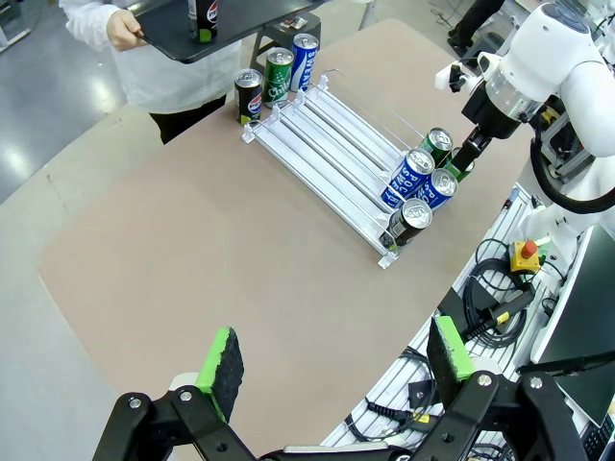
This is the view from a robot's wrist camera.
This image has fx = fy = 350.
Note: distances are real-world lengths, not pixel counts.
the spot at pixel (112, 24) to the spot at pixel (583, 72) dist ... 78.0 centimeters.
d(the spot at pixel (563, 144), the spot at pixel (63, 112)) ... 322.2 centimeters.
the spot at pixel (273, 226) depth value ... 61.9 centimeters.
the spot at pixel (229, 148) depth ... 66.2 centimeters.
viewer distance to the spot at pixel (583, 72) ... 30.4 centimeters.
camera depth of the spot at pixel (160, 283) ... 55.0 centimeters.
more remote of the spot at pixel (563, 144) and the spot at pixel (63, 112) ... The spot at pixel (563, 144).
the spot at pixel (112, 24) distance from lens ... 51.2 centimeters.
